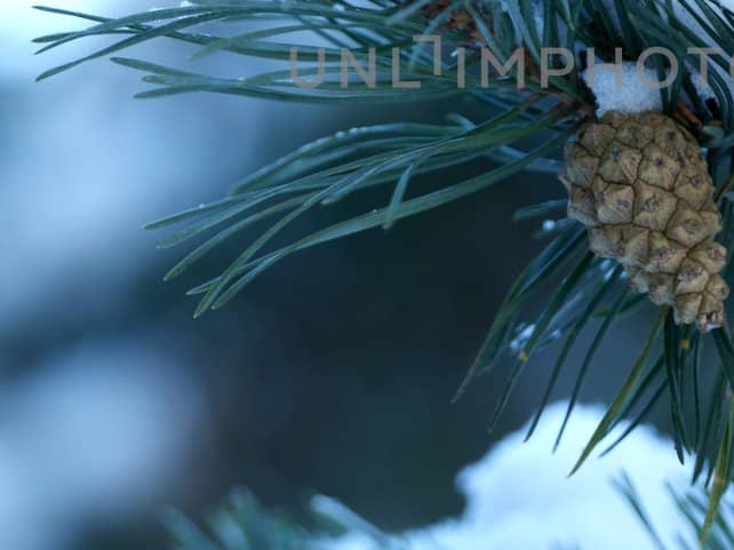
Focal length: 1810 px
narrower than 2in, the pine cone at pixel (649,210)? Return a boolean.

true

